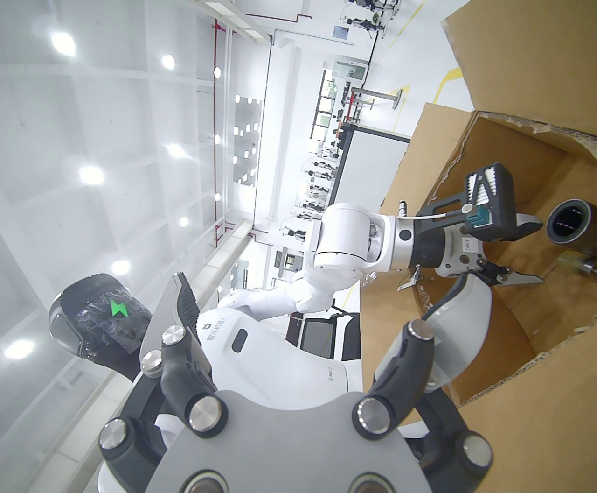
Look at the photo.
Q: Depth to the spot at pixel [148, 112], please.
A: 358.9 cm
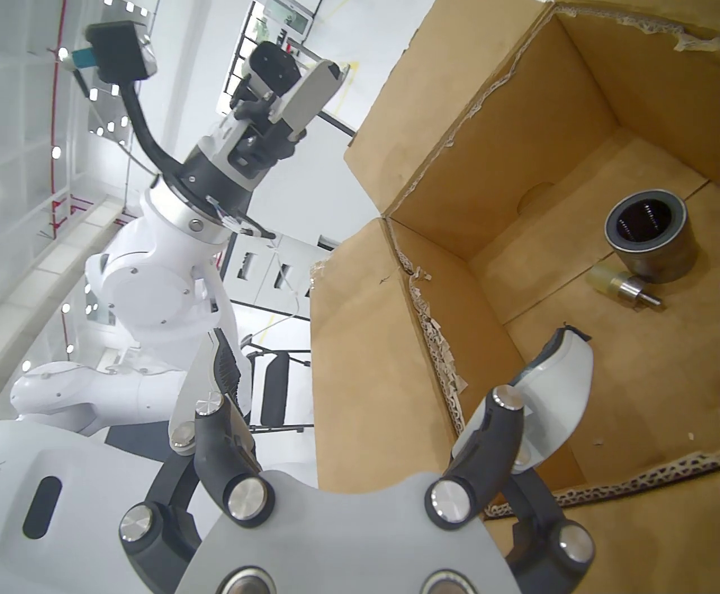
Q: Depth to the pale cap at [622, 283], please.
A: 23.0 cm
